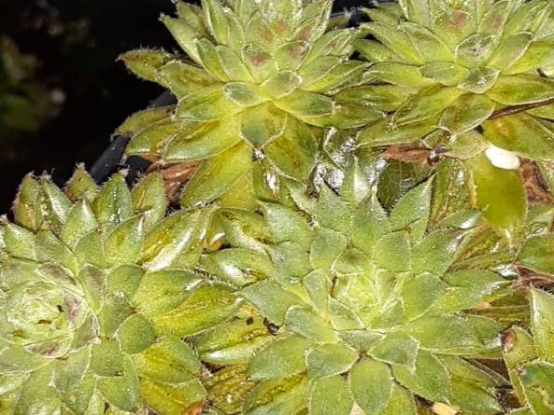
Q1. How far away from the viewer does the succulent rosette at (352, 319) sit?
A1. I'd estimate 199 millimeters.

